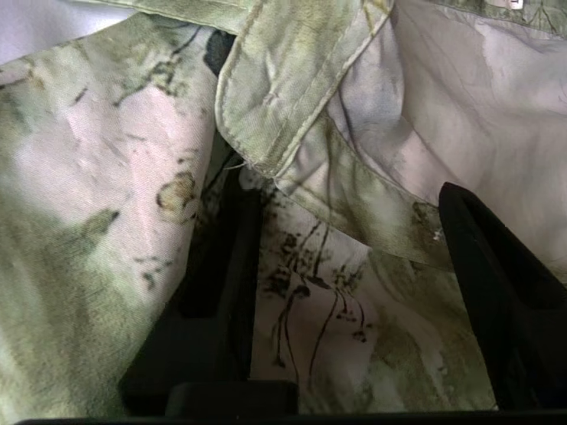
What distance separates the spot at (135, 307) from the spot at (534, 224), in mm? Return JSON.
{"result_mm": 183}
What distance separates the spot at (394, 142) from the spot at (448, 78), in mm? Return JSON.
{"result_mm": 61}
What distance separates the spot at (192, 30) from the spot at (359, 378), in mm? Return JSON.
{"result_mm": 117}
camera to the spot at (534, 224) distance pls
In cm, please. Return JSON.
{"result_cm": 17.9}
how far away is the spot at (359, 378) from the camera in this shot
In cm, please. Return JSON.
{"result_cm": 12.3}
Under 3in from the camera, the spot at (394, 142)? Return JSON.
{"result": false}
